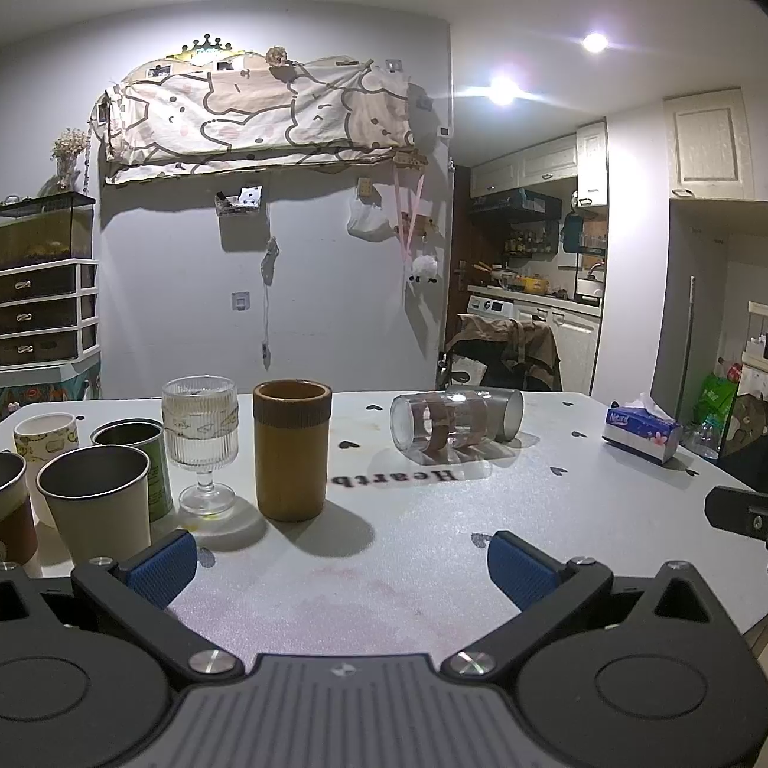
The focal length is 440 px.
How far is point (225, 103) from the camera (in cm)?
102.1
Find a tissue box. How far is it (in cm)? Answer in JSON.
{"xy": [641, 434], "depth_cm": 56.1}
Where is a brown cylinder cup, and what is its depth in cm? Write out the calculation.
Position in the image: (291, 449)
Endpoints: (292, 378), (292, 522)
Size in the image = 522 − 378 = 144 px
True size ≈ 13.6 cm
Distance from the camera = focal length × true size ÷ size in the image = 440 × 13.6 ÷ 144 = 41.6 cm
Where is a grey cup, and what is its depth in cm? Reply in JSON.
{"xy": [505, 413], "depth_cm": 59.2}
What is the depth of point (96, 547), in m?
0.248
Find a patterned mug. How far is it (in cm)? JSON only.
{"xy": [45, 434], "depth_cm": 32.1}
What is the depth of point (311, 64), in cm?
102.5
